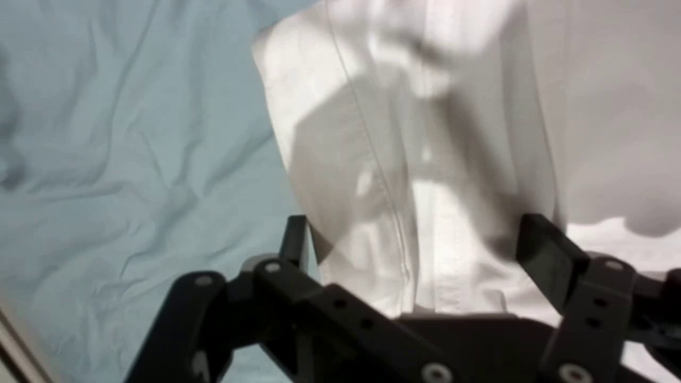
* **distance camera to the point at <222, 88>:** 34.0 cm
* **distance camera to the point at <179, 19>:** 33.2 cm
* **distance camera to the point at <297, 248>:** 13.0 cm
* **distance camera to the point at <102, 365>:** 64.3 cm
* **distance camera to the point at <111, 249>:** 51.2 cm
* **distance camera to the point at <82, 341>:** 65.0 cm
